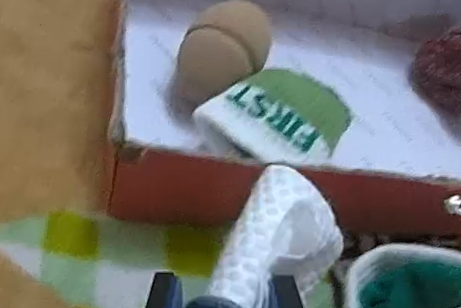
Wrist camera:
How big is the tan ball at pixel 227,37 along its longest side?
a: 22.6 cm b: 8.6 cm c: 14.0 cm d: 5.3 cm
d
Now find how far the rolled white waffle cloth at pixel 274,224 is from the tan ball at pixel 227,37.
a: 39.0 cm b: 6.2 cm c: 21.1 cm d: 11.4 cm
d
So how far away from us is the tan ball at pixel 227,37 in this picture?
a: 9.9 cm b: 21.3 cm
b
